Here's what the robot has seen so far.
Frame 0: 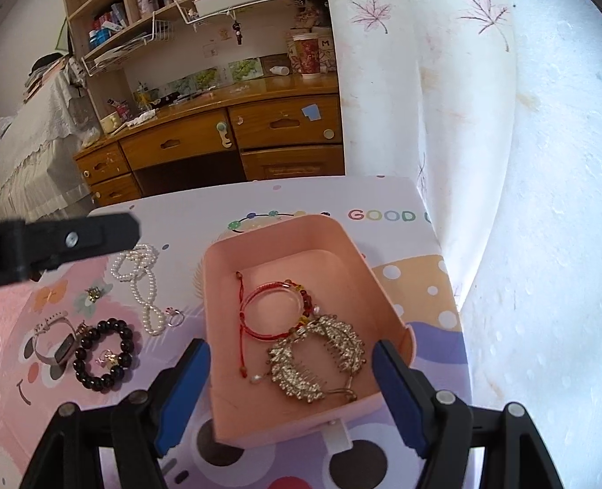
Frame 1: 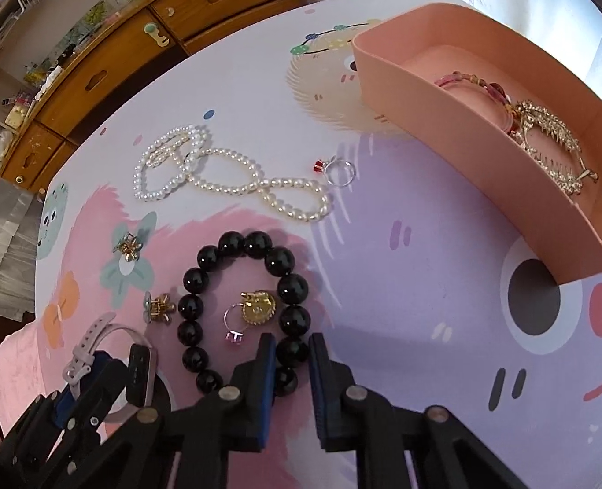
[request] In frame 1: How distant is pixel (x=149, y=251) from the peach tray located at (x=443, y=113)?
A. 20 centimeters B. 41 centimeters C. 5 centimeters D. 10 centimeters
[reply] A. 20 centimeters
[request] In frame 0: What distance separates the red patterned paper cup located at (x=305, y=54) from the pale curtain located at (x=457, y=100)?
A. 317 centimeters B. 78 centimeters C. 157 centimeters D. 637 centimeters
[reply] B. 78 centimeters
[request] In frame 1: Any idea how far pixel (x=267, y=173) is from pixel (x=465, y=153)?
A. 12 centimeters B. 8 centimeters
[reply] A. 12 centimeters
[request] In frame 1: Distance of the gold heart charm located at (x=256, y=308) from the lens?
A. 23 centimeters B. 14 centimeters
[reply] B. 14 centimeters
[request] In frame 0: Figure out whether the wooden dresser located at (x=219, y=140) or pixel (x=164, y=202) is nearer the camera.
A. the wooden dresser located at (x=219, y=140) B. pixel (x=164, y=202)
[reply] B. pixel (x=164, y=202)
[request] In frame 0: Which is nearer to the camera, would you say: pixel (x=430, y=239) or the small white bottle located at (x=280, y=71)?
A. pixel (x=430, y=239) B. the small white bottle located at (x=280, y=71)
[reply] A. pixel (x=430, y=239)
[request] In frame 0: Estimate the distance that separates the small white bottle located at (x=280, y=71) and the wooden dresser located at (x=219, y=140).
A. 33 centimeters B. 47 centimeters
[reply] B. 47 centimeters
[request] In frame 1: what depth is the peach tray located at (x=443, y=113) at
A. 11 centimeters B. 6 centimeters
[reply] A. 11 centimeters
